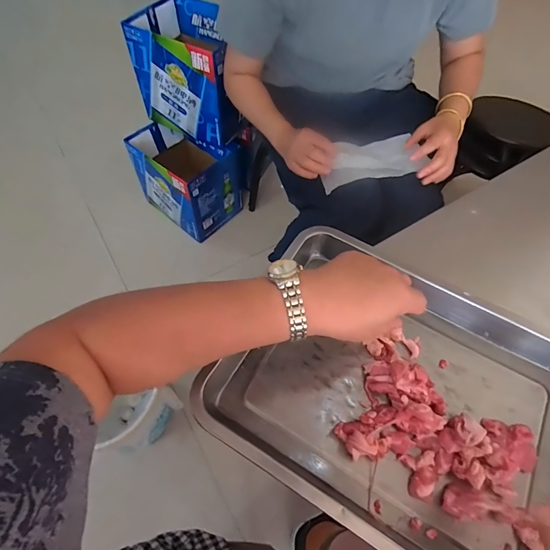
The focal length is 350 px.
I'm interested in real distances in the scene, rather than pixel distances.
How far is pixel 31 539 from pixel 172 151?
1152 mm

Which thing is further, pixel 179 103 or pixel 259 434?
pixel 179 103

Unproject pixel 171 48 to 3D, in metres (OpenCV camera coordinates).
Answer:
(-0.249, -0.545, 0.847)

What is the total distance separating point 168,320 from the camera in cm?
29.1

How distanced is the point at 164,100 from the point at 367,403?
96.3 centimetres

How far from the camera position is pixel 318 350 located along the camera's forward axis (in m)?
0.431

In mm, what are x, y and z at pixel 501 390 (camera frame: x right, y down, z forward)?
(260, 133, 410)

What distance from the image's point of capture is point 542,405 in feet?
1.324

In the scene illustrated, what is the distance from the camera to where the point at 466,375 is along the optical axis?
41.6cm

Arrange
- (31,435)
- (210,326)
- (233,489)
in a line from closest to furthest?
(31,435)
(210,326)
(233,489)

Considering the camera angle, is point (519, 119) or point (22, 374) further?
point (519, 119)

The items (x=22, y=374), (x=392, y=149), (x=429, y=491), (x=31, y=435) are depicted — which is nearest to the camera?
(x=31, y=435)

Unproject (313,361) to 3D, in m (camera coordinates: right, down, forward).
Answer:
(0.046, 0.105, 0.428)

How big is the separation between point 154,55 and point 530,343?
0.996 metres

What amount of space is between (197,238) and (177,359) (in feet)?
2.957

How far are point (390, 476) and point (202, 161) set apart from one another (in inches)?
42.44

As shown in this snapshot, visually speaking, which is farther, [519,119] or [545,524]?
[519,119]

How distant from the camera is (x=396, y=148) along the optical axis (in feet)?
2.247

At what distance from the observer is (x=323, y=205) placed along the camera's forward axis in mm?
687

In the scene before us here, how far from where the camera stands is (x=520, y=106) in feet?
3.194

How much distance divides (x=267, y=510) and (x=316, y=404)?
21.84 inches

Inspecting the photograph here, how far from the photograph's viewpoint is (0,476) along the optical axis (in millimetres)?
169

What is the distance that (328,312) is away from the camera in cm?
28.9
